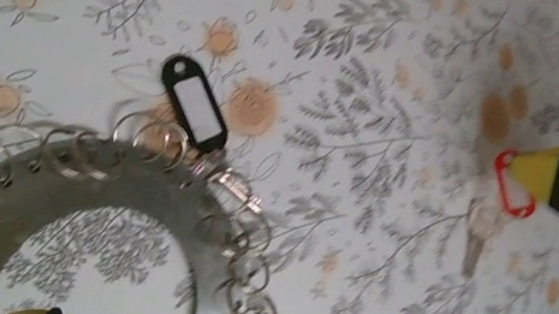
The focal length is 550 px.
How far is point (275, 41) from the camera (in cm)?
29.9
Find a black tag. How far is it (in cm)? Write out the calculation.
Position in the image: (193, 99)
Edge pixels: (175, 55), (213, 152)
Apparent size = √((213 - 175)² + (152 - 55)²) = 104 px
Actual size ≈ 4.9 cm
Distance from the camera = focal length × actual size / apparent size = 550 × 4.9 / 104 = 25.9 cm
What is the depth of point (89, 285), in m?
0.228
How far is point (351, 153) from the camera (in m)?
0.328
